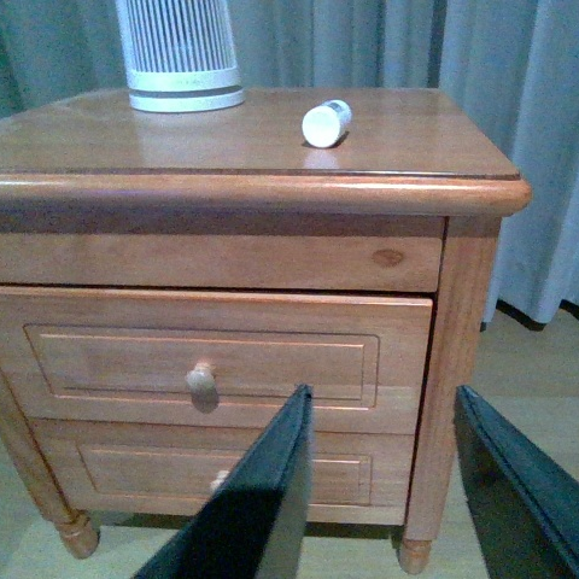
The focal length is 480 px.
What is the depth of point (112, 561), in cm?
58.7
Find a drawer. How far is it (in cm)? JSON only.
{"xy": [100, 362], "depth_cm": 41.3}
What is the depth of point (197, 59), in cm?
50.4
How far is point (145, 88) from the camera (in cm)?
51.2
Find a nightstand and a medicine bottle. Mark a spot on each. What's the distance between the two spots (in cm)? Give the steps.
Nightstand: at (474, 314), depth ≈ 37.1 cm
Medicine bottle: at (328, 121), depth ≈ 35.8 cm
Offset in the image plane ≈ 18.3 cm
Depth offset = 37.1 - 35.8 = 1.3 cm
Total distance = √(offset in the image plane² + depth offset²) = √(18.3² + 1.3²) = 18.3 cm
